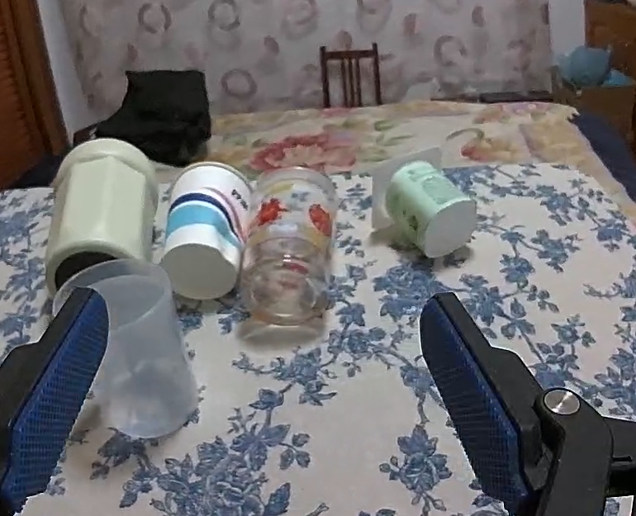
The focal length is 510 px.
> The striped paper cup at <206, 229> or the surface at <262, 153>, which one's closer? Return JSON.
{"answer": "striped paper cup at <206, 229>"}
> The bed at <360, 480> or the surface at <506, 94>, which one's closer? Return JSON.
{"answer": "bed at <360, 480>"}
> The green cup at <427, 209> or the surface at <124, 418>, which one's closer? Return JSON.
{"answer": "surface at <124, 418>"}
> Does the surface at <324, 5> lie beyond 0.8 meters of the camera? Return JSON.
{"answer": true}
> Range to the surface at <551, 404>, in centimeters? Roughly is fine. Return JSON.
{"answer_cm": 8}
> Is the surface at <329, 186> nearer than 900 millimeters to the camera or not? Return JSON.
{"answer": true}
